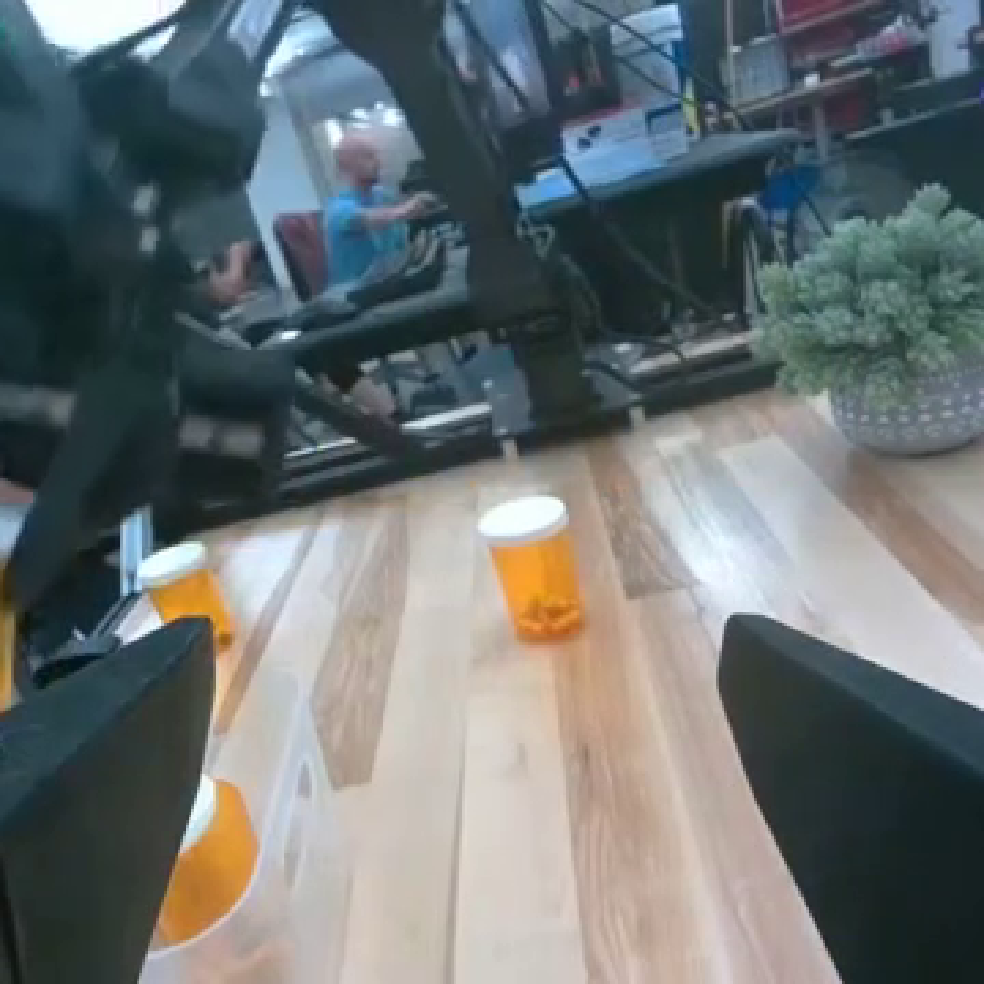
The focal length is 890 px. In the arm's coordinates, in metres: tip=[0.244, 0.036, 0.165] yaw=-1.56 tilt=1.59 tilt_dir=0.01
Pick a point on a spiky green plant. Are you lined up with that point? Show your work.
Spiky green plant: at (914, 291)
Going straight down, the gripper lands: below the picture
Error right in the picture ≈ 0.250 m
Error up in the picture ≈ 0.366 m
Picture right, in the arm's axes = (cos(yaw), sin(yaw)) = (cos(-1.56), sin(-1.56)) = (0.011, -1.000)
Picture up, in the arm's axes = (-sin(yaw), cos(yaw)) = (1.000, 0.011)
Move = error right × picture right + error up × picture up = 0.250 × (0.011, -1.000) + 0.366 × (1.000, 0.011) = (0.369, -0.246) m
Target = tip + move = (0.244, 0.036) + (0.369, -0.246) = (0.613, -0.210) m
Distance to move = √(0.369² + (-0.246)²) = 0.443 m
Lined up (within 0.02 m)? 0.443 ≥ 0.02, so no
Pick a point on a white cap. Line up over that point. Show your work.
White cap: at (520, 520)
Going straight down, the gripper lands: below the picture
Error right in the picture ≈ 0.027 m
Error up in the picture ≈ 0.327 m
Picture right, in the arm's axes = (cos(yaw), sin(yaw)) = (cos(-1.56), sin(-1.56)) = (0.011, -1.000)
Picture up, in the arm's axes = (-sin(yaw), cos(yaw)) = (1.000, 0.011)
Move = error right × picture right + error up × picture up = 0.027 × (0.011, -1.000) + 0.327 × (1.000, 0.011) = (0.327, -0.023) m
Target = tip + move = (0.244, 0.036) + (0.327, -0.023) = (0.571, 0.013) m
Distance to move = √(0.327² + (-0.023)²) = 0.328 m
Lined up already (within 0.02 m)? 0.328 ≥ 0.02, so no
